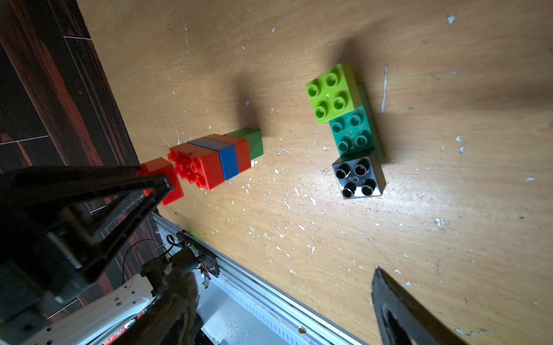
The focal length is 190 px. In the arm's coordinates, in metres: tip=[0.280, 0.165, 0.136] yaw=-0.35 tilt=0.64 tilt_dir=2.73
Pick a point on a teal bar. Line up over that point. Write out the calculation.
Teal bar: at (356, 131)
Spot straight below the gripper: (346, 198)
Gap right in the image ≈ -0.007 m (measured in the arm's xy plane; from this camera angle, the point appears right of the landing spot)
Gap up in the image ≈ 0.048 m
Image right, in the arm's axes = (cos(yaw), sin(yaw)) = (cos(-0.35), sin(-0.35)) = (0.939, -0.343)
Image up, in the arm's axes = (-sin(yaw), cos(yaw)) = (0.343, 0.939)
Move = gap right · image right + gap up · image up = -0.007 · (0.939, -0.343) + 0.048 · (0.343, 0.939) = (0.010, 0.047) m
Target = tip + move = (0.280, 0.165) + (0.010, 0.047) = (0.290, 0.212) m
Length of the move = √(0.010² + 0.047²) = 0.048 m
Lined up already (within 0.02 m)? 0.048 ≥ 0.02, so no
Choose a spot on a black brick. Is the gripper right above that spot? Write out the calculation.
Black brick: at (358, 178)
Spot straight below the gripper: (346, 198)
Gap right in the image ≈ 0.005 m
Gap up in the image ≈ 0.019 m
Image right, in the arm's axes = (cos(yaw), sin(yaw)) = (cos(-0.35), sin(-0.35)) = (0.939, -0.343)
Image up, in the arm's axes = (-sin(yaw), cos(yaw)) = (0.343, 0.939)
Move = gap right · image right + gap up · image up = 0.005 · (0.939, -0.343) + 0.019 · (0.343, 0.939) = (0.011, 0.016) m
Target = tip + move = (0.280, 0.165) + (0.011, 0.016) = (0.291, 0.181) m
Length of the move = √(0.011² + 0.016²) = 0.019 m
Lined up (within 0.02 m)? 0.019 < 0.02, so yes
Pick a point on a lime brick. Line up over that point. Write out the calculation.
Lime brick: at (331, 92)
Spot straight below the gripper: (346, 198)
Gap right in the image ≈ -0.022 m
Gap up in the image ≈ 0.076 m
Image right, in the arm's axes = (cos(yaw), sin(yaw)) = (cos(-0.35), sin(-0.35)) = (0.939, -0.343)
Image up, in the arm's axes = (-sin(yaw), cos(yaw)) = (0.343, 0.939)
Move = gap right · image right + gap up · image up = -0.022 · (0.939, -0.343) + 0.076 · (0.343, 0.939) = (0.005, 0.079) m
Target = tip + move = (0.280, 0.165) + (0.005, 0.079) = (0.285, 0.244) m
Length of the move = √(0.005² + 0.079²) = 0.079 m
Lined up already (within 0.02 m)? 0.079 ≥ 0.02, so no
